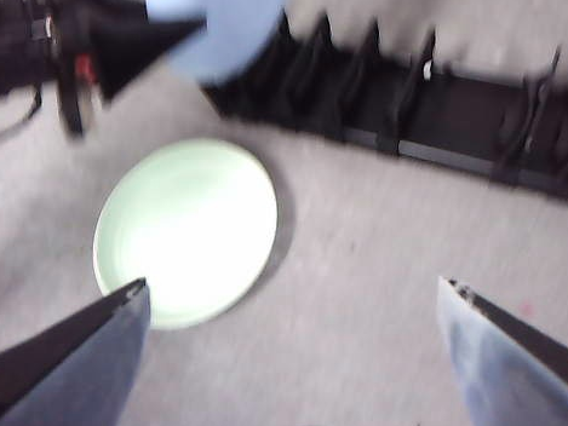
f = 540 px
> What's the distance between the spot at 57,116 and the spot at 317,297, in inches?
Close to 16.5 inches.
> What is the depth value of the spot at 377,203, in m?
0.529 meters.
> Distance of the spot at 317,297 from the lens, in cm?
51.2 centimeters or so.
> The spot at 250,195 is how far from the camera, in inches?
The camera is 22.7 inches from the spot at 250,195.
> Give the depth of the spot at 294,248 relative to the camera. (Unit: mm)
About 538 millimeters from the camera.
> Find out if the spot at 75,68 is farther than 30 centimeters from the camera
yes
